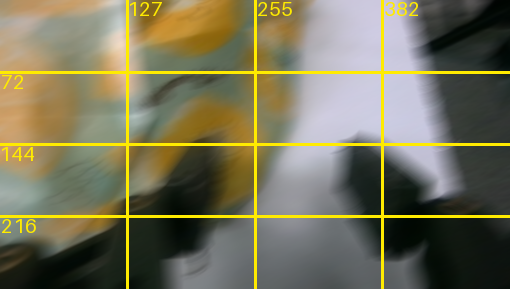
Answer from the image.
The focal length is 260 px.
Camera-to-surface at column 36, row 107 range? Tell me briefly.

Approximately 7.5cm.

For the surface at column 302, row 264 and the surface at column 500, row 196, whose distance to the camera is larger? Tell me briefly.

Probably the surface at column 500, row 196.

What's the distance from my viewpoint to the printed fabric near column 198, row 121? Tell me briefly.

It's about 10.4cm away.

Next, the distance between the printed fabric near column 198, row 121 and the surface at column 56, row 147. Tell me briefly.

approx 4.7cm

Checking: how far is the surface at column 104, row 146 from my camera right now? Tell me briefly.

8.8cm, roughly.

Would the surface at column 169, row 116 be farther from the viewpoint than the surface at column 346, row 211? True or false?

False

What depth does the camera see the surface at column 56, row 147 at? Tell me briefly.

Depth: 7.9cm.

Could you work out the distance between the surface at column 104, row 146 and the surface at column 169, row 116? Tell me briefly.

Looks like 2.4cm.

